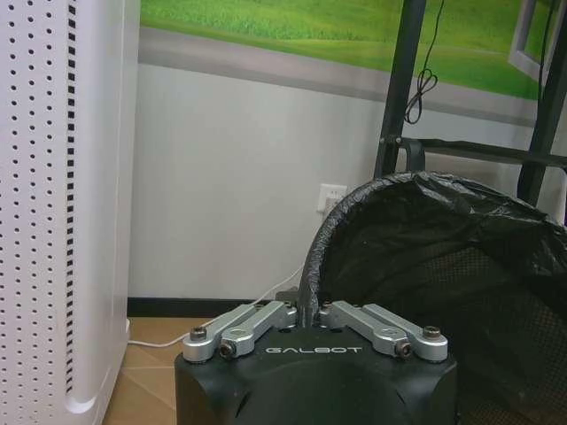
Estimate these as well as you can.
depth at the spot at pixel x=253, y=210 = 101.3 centimetres
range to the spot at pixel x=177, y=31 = 86.6 centimetres
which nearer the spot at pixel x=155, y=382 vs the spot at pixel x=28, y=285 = The spot at pixel x=28, y=285
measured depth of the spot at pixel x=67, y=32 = 38.2 centimetres
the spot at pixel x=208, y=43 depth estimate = 88.8 centimetres
